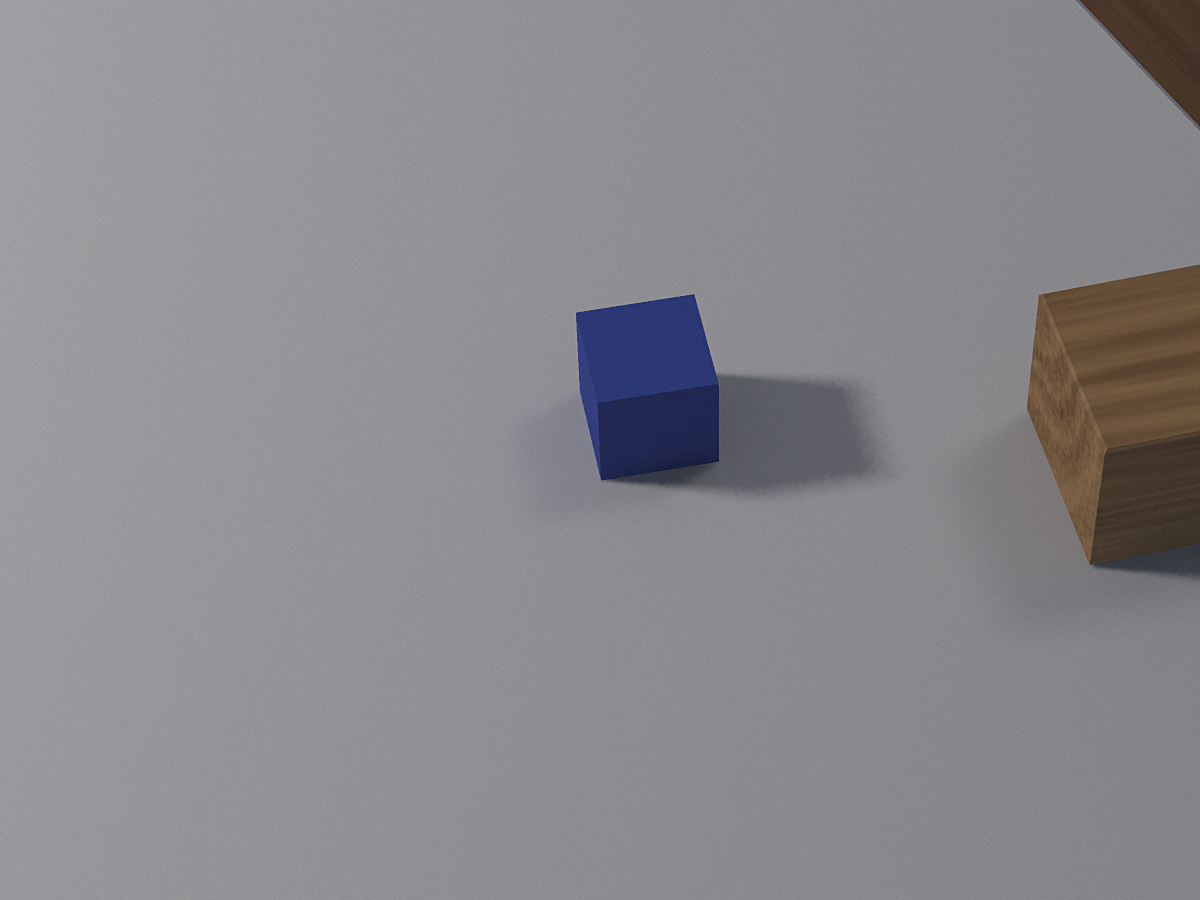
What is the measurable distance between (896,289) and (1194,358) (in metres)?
0.069

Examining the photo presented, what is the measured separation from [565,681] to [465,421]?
2.27 inches

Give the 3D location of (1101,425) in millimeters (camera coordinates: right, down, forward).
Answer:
(80, -4, 537)

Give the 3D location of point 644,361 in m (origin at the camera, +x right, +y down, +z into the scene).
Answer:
(0.007, -0.015, 0.561)

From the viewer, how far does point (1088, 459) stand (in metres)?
0.544

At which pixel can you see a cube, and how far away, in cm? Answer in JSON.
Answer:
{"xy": [648, 387], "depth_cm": 55.7}

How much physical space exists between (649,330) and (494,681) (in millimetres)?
66

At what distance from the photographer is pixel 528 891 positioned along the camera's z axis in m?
0.520

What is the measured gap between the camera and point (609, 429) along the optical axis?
0.561 m

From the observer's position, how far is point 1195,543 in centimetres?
55.8

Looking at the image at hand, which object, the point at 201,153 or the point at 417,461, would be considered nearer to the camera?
the point at 417,461

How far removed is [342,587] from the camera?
0.558 metres

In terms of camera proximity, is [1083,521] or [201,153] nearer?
[1083,521]

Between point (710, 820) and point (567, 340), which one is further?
point (567, 340)

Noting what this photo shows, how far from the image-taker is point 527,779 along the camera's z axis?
0.533 meters

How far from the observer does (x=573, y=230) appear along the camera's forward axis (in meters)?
0.608

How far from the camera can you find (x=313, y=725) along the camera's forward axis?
0.541 meters

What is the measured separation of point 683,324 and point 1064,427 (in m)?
0.065
